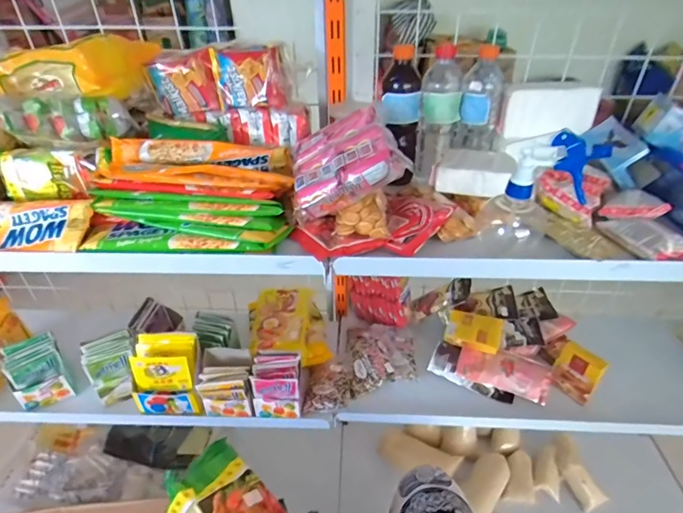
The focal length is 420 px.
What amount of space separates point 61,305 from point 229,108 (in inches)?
28.84

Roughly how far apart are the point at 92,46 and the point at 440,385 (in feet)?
2.597

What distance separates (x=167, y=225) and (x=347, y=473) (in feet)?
3.007

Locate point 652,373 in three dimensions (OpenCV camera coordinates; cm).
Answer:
(84.4, 31.7, 112.5)

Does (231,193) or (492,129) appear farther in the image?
(492,129)

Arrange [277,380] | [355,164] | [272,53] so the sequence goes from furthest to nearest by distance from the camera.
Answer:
[277,380] → [272,53] → [355,164]

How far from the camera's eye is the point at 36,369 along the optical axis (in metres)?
0.760

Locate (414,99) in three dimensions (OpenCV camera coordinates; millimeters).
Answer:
(121, -260, 694)

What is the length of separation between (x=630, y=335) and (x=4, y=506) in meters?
1.522

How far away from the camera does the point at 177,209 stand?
0.574 m

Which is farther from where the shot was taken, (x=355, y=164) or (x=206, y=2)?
(x=206, y=2)

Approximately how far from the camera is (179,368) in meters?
0.734

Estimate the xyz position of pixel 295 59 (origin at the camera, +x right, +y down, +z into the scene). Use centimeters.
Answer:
(-7.8, -33.4, 71.2)

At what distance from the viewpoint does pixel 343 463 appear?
118.2cm

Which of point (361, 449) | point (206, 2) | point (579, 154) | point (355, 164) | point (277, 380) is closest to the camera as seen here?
point (579, 154)

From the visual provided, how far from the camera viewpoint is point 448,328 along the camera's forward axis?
87.2 cm

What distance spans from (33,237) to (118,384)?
31.6 centimetres

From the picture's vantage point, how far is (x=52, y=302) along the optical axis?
1037 mm

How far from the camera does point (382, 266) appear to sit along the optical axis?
56.1cm

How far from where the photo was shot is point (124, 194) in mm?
563

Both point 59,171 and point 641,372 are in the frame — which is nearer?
point 59,171

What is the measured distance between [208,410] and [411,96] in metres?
0.642

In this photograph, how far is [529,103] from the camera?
75.3 centimetres
